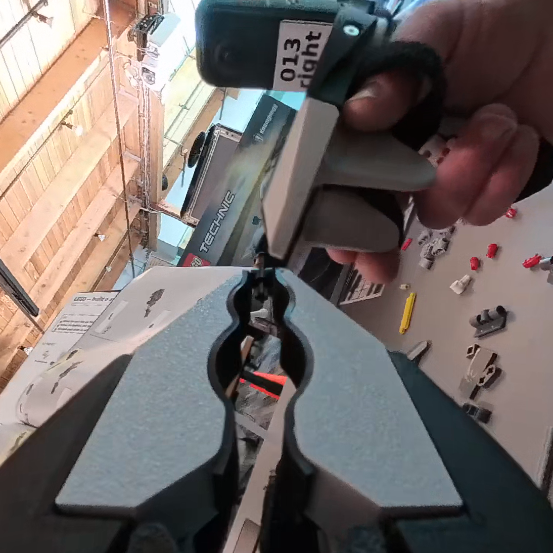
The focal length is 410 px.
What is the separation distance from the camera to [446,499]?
0.203ft

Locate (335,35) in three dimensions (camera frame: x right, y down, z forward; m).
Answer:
(0.023, -0.095, 0.177)

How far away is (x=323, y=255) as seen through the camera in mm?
735

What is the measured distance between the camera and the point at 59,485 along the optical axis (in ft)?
0.203

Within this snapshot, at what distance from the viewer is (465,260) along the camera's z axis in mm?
343

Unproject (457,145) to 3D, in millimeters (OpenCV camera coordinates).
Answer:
(81, -57, 194)

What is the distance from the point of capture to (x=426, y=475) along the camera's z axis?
0.215 ft

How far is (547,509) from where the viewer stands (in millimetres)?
61

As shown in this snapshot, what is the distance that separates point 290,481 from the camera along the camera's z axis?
0.071m

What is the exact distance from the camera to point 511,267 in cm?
28.3

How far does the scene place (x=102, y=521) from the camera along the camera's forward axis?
0.186 ft
